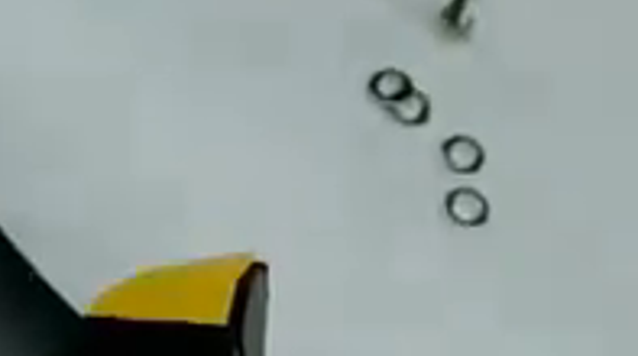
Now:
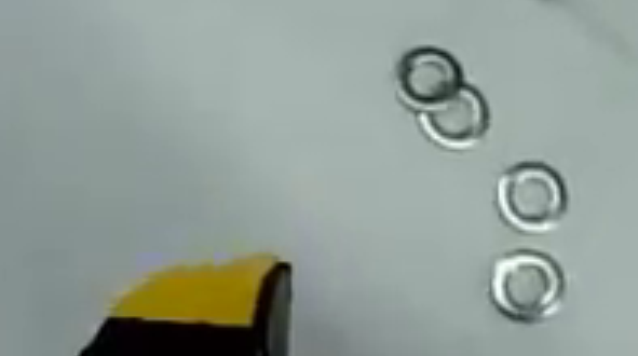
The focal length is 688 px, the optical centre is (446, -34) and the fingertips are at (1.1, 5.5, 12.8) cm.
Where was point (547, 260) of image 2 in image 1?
[476, 193]
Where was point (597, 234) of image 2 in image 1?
[517, 188]
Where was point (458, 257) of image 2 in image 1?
[418, 192]
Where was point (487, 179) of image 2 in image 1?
[431, 146]
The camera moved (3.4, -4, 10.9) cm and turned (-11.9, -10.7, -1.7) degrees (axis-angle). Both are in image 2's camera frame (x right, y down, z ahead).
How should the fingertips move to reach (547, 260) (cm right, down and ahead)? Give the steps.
In image 1: (476, 193)
Lens distortion: large, but it mostly cancels out here
Without the rotation = (476, 193) rotated by (11.9, 10.7, 1.7) degrees = (599, 49)
Shift in y = 49 - 260 = -211 px
Pixels from centre = 49 - (-34) = 83 px
Depth = (focal length × move down - pixels from centre × move ahead) / shift = (688 × (-4) - 83 × 10.9) / (-211) = (-2752 - 904.7) / (-211) = -3656.7 / (-211) = 17.3 cm
Right of the camera ≈ 2.7 cm
Down from the camera ≈ 8.0 cm
From the fingertips = (right, down, depth) - fingertips = (2.7, 8.0, 17.3) - (1.1, 5.5, 12.8) = (1.6, 2.5, 4.5) cm
Between the fingers? no
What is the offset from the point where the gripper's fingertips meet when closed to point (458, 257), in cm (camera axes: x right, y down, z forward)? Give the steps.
In image 1: (418, 192)
Lens distortion: large, but it mostly cancels out here
Without the rotation = (418, 192) rotated by (11.9, 10.7, 1.7) degrees = (542, 44)
Shift in y = 44 - 257 = -213 px
Pixels from centre = 44 - (-34) = 78 px
Depth = (focal length × move down - pixels from centre × move ahead) / shift = (688 × (-4) - 78 × 10.9) / (-213) = (-2752 - 850.2) / (-213) = -3602.2 / (-213) = 16.9 cm
Right of the camera ≈ 0.3 cm
Down from the camera ≈ 7.7 cm
From the fingertips = (right, down, depth) - fingertips = (0.3, 7.7, 16.9) - (1.1, 5.5, 12.8) = (-0.8, 2.2, 4.1) cm
Between the fingers? no
